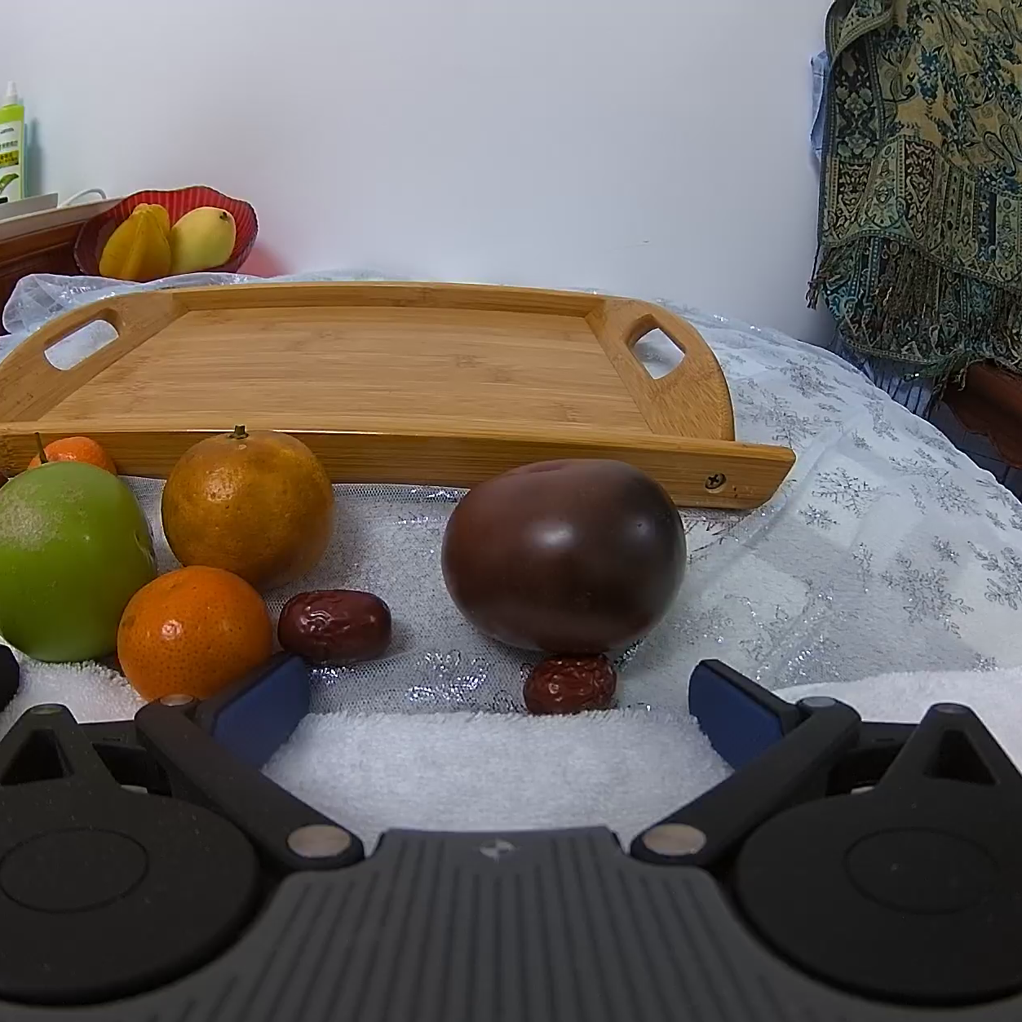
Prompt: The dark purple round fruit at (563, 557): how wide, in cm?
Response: approx. 6.2 cm

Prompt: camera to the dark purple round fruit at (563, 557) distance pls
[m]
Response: approx. 0.139 m

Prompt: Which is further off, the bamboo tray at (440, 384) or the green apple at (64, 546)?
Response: the bamboo tray

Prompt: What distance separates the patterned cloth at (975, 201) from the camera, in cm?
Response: approx. 51.7 cm

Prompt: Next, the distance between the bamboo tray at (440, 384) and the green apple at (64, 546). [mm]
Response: approx. 195 mm

